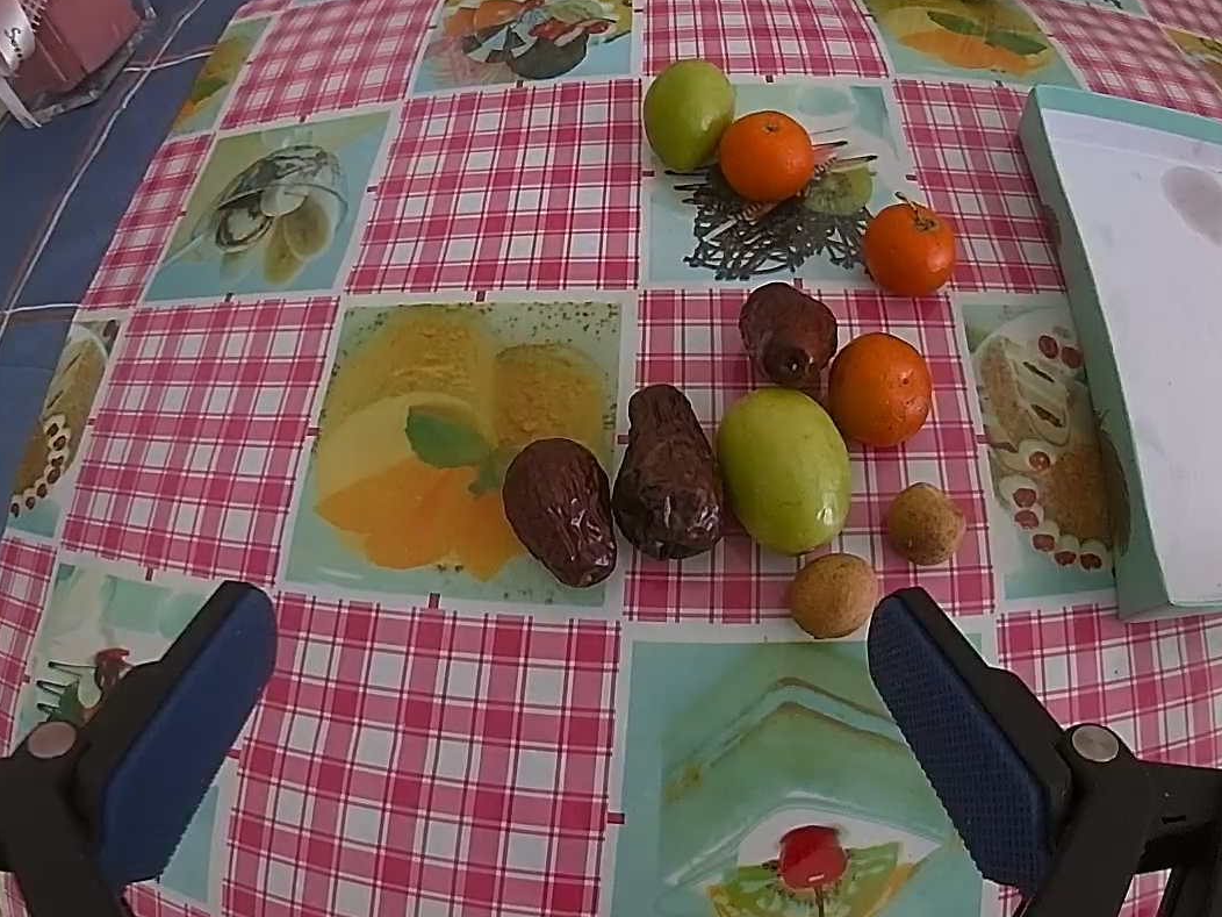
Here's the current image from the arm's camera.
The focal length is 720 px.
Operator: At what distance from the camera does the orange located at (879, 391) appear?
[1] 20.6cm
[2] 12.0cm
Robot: 1
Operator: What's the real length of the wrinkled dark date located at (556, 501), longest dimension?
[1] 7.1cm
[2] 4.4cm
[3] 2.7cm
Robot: 2
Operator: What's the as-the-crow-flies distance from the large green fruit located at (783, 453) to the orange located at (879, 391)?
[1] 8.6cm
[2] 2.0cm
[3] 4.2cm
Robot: 3
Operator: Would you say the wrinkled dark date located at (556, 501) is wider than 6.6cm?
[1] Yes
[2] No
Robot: 2
